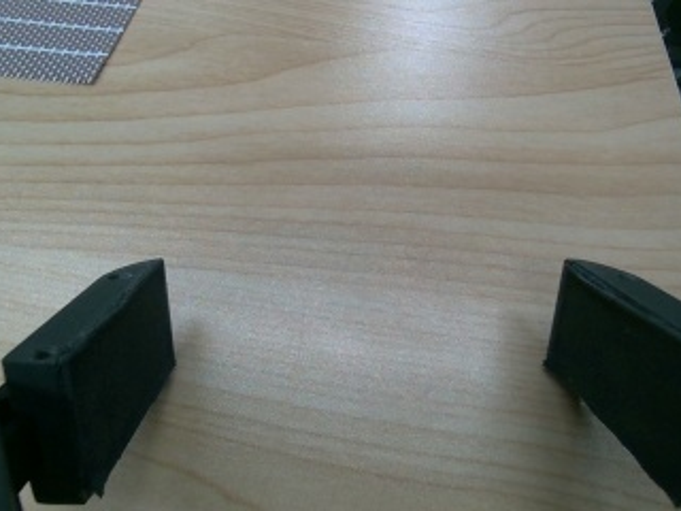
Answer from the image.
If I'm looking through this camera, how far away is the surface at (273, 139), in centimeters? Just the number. 13.0
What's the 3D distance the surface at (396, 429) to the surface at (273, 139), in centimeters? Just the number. 8.2
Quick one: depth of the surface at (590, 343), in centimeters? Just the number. 7.9
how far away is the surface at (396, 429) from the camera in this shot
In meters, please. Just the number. 0.094
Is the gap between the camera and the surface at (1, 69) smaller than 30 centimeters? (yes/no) yes
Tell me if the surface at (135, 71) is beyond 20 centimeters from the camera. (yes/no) no
